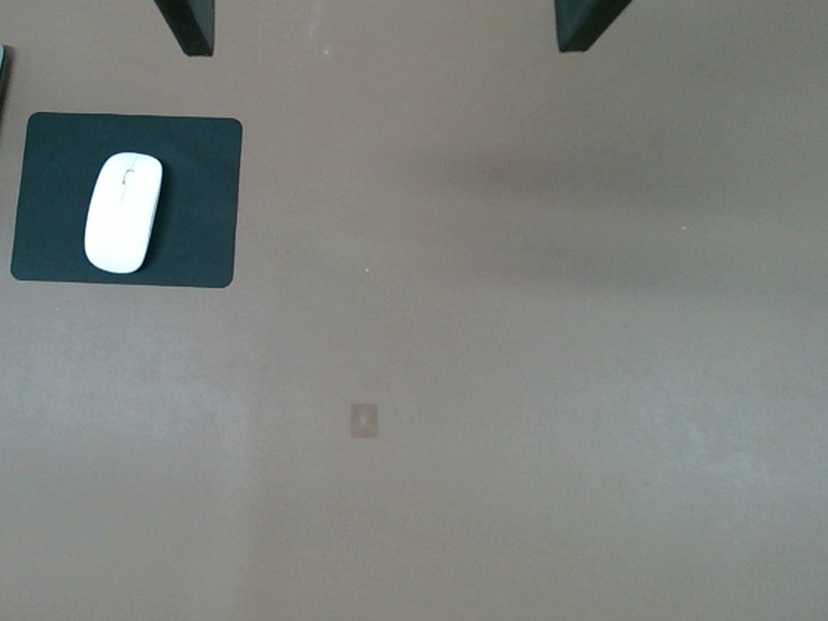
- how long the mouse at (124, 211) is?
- roughly 11.2 centimetres
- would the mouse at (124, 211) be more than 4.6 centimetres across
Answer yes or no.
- yes
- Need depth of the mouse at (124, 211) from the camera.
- roughly 52.6 centimetres
